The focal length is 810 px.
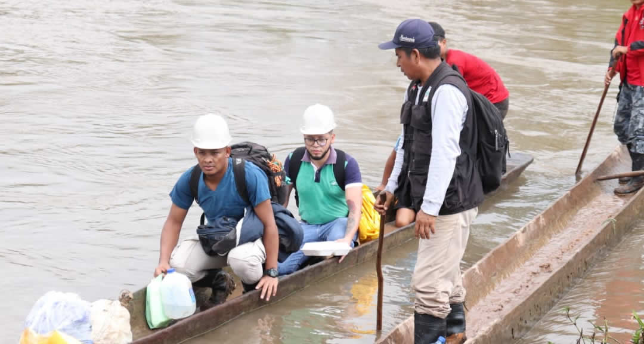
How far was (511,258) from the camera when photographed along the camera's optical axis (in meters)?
6.98

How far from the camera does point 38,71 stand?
607 inches

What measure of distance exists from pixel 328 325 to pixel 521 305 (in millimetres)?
1506

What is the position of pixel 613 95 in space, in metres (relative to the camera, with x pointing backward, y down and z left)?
(-16.23, -1.54, -5.84)

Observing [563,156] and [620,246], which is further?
[563,156]

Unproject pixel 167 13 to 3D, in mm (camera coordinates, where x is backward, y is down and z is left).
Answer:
(-23500, -4597, 4493)

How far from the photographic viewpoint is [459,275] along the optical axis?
4879 mm

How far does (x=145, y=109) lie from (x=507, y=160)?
6.19 m

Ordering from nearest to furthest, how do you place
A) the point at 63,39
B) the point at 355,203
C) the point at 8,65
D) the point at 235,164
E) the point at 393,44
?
the point at 393,44 < the point at 235,164 < the point at 355,203 < the point at 8,65 < the point at 63,39

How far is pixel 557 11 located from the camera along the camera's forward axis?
94.6 feet

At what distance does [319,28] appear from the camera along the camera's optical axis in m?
22.9

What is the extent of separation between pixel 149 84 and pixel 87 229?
23.7 feet

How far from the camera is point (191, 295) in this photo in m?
5.47

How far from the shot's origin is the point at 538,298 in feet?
19.4

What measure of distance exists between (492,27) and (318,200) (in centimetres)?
1939

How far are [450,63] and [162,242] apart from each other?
3.91 m

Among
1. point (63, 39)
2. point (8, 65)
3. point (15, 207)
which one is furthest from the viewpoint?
point (63, 39)

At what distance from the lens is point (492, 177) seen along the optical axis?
4.66m

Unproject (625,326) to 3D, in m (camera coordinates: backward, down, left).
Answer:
(-5.93, 1.13, -2.22)

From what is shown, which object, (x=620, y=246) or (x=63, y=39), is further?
(x=63, y=39)

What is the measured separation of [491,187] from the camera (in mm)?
4734

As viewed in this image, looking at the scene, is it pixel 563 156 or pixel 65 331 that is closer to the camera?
pixel 65 331

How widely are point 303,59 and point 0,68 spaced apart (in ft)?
21.3
